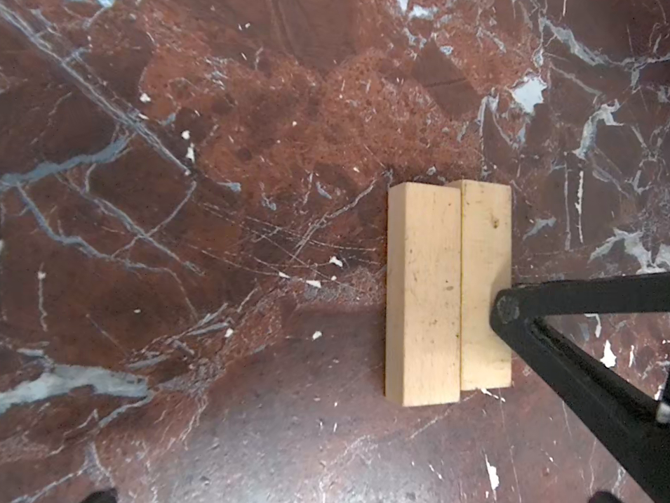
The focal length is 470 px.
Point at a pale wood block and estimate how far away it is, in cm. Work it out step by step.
Location: (423, 223)
Opposite edges: (387, 294), (459, 295)
Size in the image = sqrt((459 - 387)^2 + (295 - 294)^2) = 72 px
True size ≈ 2.7 cm
Distance = focal length * true size / size in the image = 470 * 2.7 / 72 = 17.6 cm
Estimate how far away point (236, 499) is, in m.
0.156
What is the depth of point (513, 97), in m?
0.214
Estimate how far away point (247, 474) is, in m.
0.157
